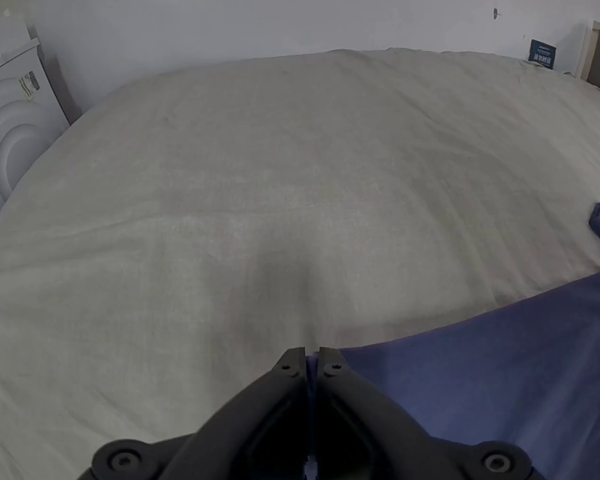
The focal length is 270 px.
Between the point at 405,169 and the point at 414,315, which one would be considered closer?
the point at 414,315

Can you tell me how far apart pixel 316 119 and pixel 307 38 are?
1.887 feet

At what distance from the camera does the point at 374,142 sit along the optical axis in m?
0.300

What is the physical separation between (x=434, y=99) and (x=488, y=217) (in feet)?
0.897

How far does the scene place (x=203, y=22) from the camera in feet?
2.033

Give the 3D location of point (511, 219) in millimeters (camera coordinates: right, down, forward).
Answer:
(206, -19, 211)

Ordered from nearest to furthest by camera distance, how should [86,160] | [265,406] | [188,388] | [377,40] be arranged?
[265,406] < [188,388] < [86,160] < [377,40]

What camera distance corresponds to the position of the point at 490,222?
0.695ft

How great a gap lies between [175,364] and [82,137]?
0.578 metres

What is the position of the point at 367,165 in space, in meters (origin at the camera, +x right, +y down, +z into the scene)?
(0.071, -0.079, 0.273)

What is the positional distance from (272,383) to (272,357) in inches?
3.44

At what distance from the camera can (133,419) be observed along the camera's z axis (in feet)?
0.458

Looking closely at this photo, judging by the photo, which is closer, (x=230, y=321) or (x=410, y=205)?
(x=230, y=321)

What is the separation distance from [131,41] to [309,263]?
968mm

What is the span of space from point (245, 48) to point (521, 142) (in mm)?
796

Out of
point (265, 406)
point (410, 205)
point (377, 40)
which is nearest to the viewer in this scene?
point (265, 406)

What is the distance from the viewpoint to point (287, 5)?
1.989 feet

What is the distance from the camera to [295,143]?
31.1 cm

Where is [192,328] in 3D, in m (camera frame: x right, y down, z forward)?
(-0.079, 0.065, 0.182)

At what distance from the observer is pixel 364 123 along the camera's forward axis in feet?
1.087

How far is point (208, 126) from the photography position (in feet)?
1.209

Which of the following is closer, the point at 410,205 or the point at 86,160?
the point at 410,205

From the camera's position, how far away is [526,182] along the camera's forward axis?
0.787ft
